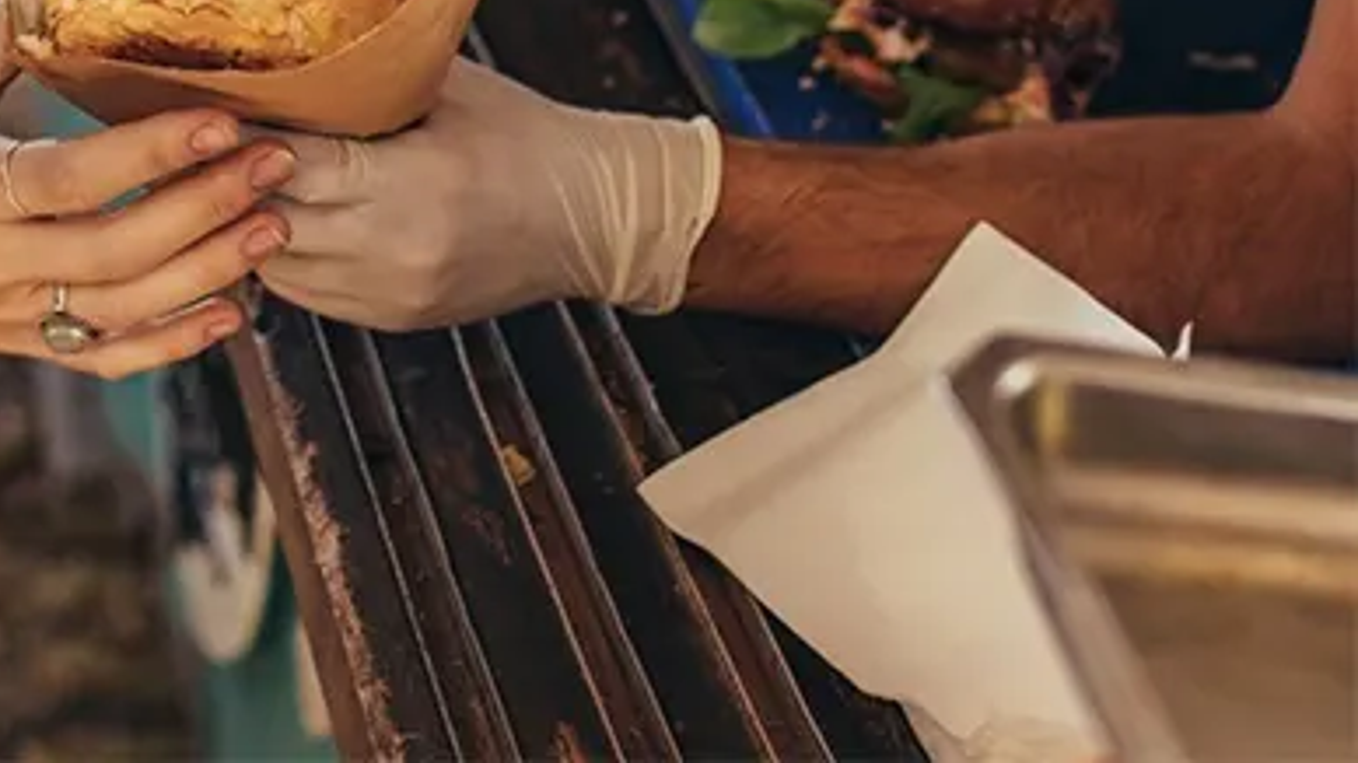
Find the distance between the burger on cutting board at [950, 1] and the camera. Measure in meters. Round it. 1.43 m.
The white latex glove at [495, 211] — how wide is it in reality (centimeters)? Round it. 8 cm.
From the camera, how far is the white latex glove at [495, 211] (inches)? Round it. 49 in.
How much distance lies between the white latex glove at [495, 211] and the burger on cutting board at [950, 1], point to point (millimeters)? 276 mm.
